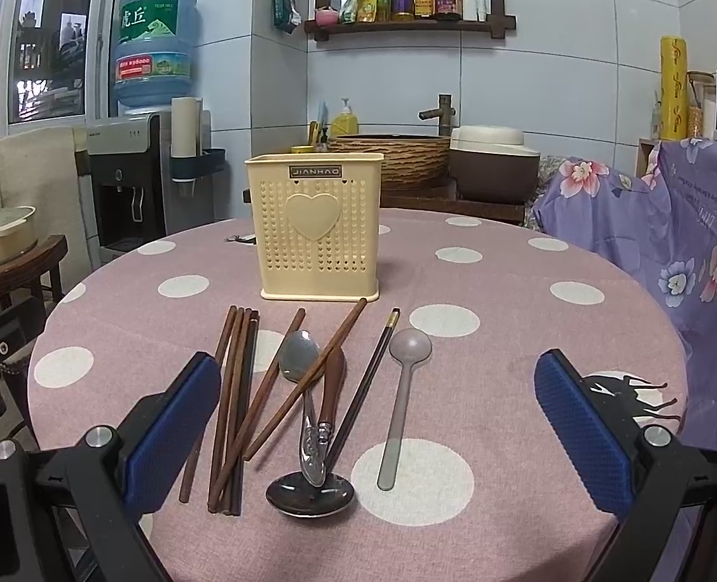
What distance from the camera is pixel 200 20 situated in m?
0.98

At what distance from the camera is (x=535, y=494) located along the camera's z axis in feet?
0.62

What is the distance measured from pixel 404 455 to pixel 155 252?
53.9cm

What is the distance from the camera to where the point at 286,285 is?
43.4cm

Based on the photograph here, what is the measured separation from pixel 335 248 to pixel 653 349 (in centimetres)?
34.9

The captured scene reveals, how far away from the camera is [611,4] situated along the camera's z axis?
0.90 m

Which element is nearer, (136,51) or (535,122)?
(136,51)

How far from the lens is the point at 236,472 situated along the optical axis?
0.703 ft

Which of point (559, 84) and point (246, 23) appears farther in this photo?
point (559, 84)

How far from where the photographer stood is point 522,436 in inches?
9.29

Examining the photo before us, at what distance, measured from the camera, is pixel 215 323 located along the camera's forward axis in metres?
0.39

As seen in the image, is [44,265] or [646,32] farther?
[646,32]

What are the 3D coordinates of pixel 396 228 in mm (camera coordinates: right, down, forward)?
(70, -114, 704)

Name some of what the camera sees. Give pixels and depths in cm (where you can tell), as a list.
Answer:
- dark ladle-type spoon (313, 494): 19.5 cm
- translucent grey spoon (408, 379): 30.3 cm
- basket (395, 157): 98.2 cm
- metal spoon (301, 360): 31.0 cm
- cream perforated utensil holder (314, 228): 40.0 cm
- round pink polka-dot table (567, 341)

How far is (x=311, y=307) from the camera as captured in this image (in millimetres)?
424

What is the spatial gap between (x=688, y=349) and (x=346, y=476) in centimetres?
85.9

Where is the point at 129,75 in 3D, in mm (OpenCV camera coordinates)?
(-682, -597, 866)

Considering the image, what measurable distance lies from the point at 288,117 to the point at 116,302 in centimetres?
108.0
